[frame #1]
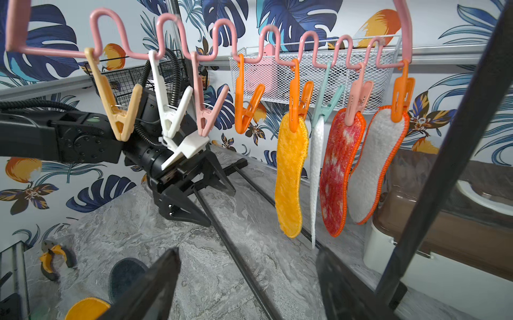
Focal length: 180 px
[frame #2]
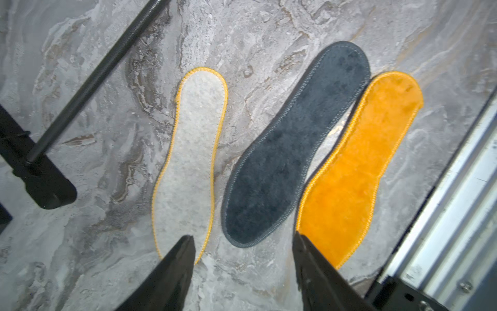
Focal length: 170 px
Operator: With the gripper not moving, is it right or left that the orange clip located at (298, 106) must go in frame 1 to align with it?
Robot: left
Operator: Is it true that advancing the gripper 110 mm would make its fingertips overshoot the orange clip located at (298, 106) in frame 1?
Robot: No
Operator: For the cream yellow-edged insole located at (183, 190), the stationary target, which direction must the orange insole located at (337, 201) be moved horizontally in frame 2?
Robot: left
